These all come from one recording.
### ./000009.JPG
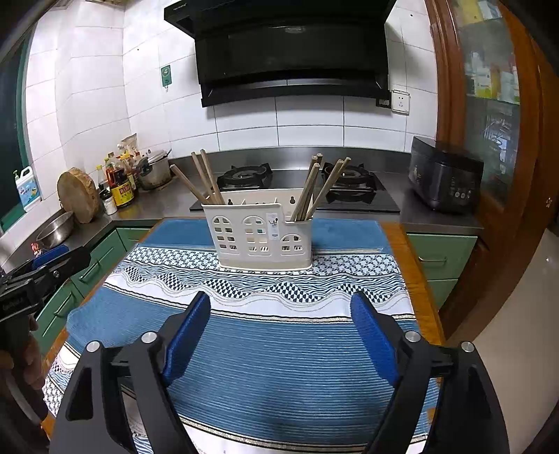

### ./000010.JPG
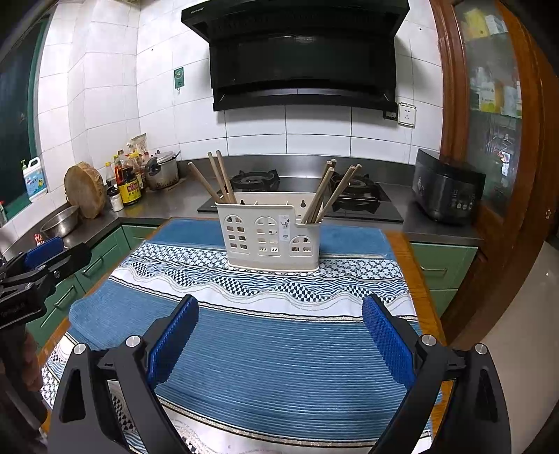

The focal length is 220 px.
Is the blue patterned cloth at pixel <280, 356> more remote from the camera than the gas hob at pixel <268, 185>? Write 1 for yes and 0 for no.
0
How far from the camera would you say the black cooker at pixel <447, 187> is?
roughly 0.549 m
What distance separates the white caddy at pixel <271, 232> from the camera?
roughly 0.388 m
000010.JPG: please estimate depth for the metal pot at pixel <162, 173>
roughly 1.024 m
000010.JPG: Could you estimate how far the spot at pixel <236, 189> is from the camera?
roughly 0.882 m
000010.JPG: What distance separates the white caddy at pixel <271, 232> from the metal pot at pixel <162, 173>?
roughly 0.954 m
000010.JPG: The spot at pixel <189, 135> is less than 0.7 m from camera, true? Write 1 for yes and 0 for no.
0
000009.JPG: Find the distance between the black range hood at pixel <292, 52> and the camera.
roughly 0.674 m
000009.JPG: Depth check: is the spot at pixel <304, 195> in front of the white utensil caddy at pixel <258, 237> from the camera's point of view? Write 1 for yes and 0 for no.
1
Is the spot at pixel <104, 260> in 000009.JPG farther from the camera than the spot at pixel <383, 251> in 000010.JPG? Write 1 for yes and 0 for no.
1
